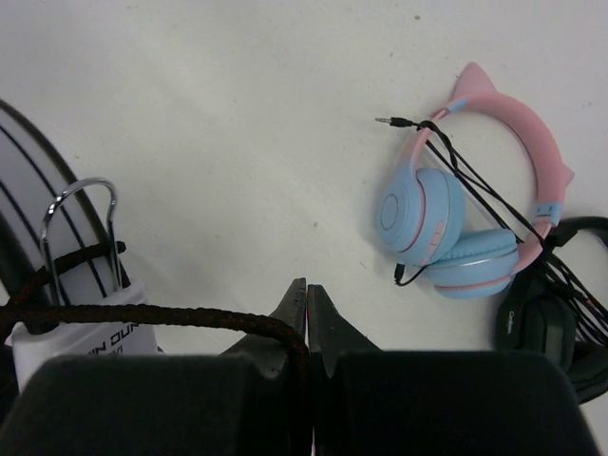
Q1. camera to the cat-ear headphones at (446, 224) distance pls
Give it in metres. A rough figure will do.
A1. 0.30 m.

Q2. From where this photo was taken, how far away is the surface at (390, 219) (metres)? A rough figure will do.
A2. 0.33 m.

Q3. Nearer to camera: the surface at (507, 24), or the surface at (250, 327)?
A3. The surface at (250, 327).

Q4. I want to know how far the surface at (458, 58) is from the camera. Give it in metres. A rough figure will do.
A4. 0.38 m.

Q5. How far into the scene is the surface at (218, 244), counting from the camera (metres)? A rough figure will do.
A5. 0.35 m.

